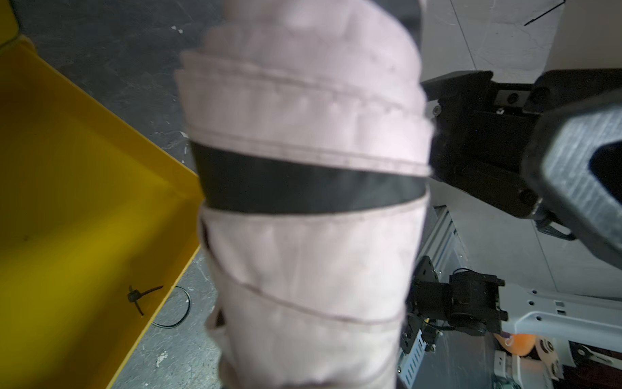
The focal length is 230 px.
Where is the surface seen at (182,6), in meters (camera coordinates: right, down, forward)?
(-0.163, -0.224, 0.287)

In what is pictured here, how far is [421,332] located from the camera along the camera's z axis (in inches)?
17.71

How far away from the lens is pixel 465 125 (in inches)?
5.28

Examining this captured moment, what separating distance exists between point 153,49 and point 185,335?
28.9cm

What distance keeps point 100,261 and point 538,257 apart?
86.6 centimetres

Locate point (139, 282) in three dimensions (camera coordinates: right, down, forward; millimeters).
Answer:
(-154, 73, 210)

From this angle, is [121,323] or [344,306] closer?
[344,306]

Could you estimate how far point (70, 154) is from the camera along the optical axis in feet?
0.649

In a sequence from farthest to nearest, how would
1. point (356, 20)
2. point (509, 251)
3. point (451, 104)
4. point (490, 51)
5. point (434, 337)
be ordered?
point (509, 251) > point (490, 51) > point (434, 337) > point (451, 104) > point (356, 20)

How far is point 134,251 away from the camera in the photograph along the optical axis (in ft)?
0.698

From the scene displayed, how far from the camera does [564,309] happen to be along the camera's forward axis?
0.305 m

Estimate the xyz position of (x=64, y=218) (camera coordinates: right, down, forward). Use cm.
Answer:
(-20.0, 1.8, 19.0)

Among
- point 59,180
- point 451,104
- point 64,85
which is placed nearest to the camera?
point 451,104

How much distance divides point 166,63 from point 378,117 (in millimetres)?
309

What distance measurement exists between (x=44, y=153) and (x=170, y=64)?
0.475 ft

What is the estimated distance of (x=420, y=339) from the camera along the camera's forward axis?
1.483ft

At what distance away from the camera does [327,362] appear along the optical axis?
5.7 cm

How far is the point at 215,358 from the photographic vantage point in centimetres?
23.9

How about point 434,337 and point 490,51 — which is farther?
point 490,51

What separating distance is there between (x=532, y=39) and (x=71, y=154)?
2.476 feet

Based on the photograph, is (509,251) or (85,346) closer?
(85,346)

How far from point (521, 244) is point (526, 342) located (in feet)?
0.829

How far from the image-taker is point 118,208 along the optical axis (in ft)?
0.693
